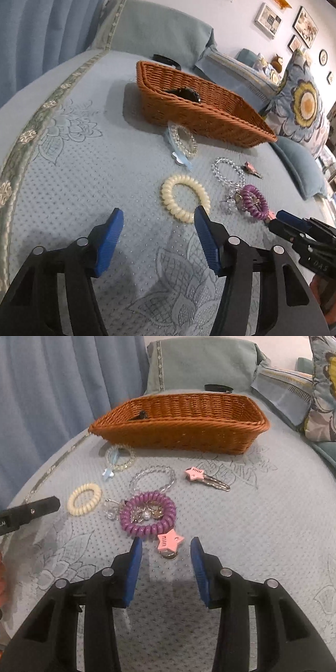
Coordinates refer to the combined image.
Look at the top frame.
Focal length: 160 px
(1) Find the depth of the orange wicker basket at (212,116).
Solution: 20.1 cm
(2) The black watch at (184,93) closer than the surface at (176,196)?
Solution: nope
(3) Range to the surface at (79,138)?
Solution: 16.6 cm
